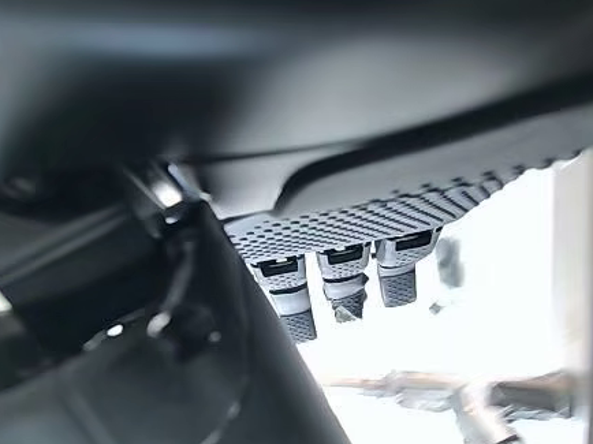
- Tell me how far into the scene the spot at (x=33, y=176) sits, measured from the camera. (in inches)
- ~2.2 inches
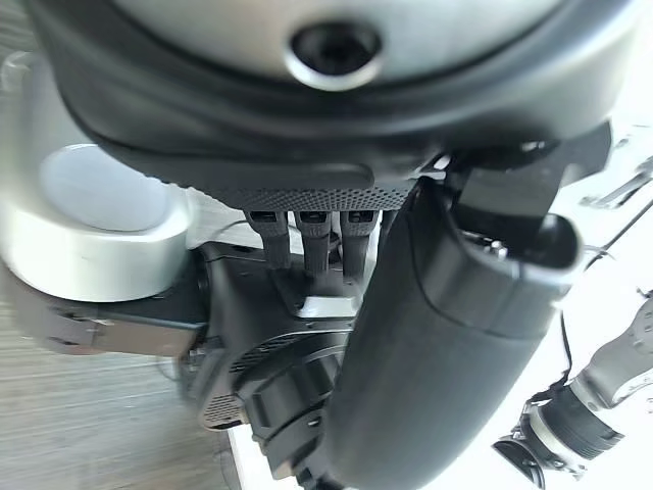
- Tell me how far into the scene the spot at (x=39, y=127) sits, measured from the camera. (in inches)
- ~5.1 inches
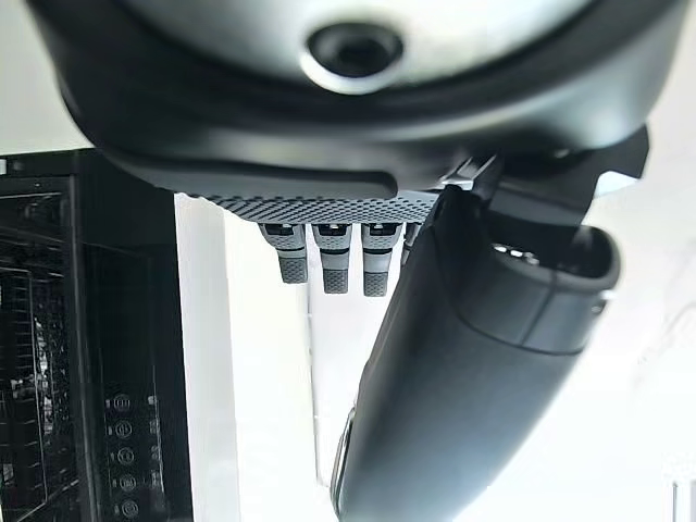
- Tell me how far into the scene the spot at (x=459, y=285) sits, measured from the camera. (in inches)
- ~2.5 inches
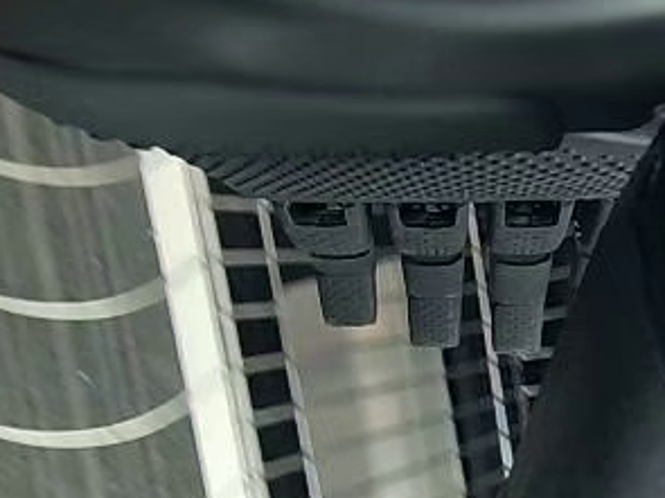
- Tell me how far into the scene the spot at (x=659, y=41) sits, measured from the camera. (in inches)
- ~2.1 inches
